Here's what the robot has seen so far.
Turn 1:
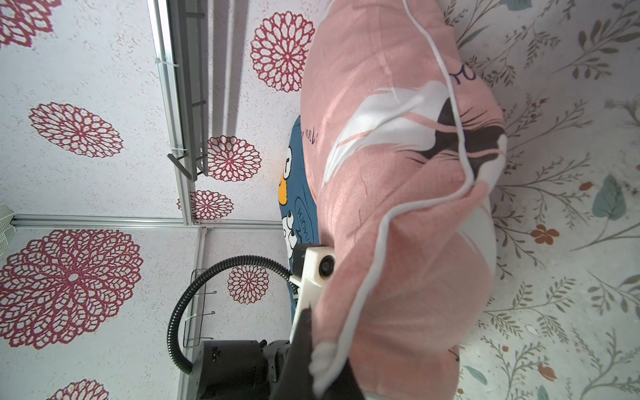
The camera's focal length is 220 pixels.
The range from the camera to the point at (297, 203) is twenty-five inches.
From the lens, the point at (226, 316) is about thirty-four inches away.
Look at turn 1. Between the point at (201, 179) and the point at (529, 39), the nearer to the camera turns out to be the point at (529, 39).
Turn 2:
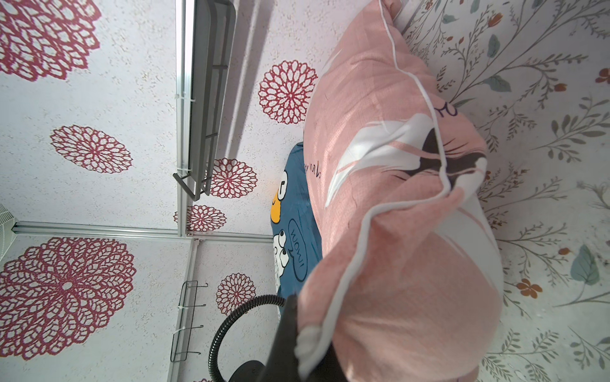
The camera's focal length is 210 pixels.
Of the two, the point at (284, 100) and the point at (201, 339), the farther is the point at (201, 339).
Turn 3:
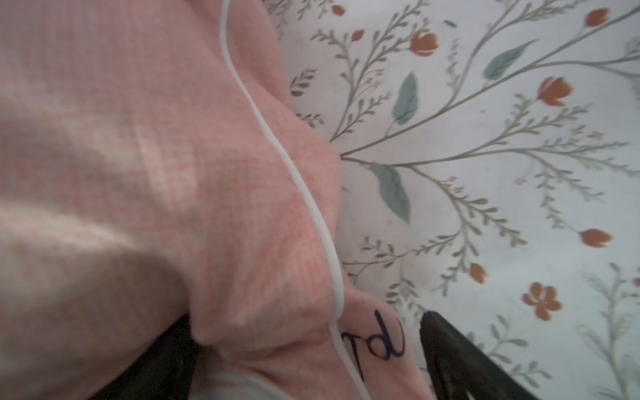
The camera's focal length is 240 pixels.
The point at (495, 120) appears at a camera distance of six inches.
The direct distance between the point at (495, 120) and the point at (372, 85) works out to three inches.
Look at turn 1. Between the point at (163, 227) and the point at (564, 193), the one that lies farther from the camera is the point at (163, 227).
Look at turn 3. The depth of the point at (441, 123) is six inches.
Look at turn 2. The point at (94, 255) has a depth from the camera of thirty-three inches.
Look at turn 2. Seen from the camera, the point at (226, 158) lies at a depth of twenty-eight inches.
